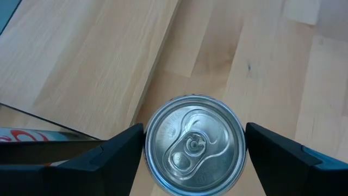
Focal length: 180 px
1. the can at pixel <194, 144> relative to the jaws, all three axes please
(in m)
Right by 0.000 m, then down by 0.001 m, then back by 0.014 m.
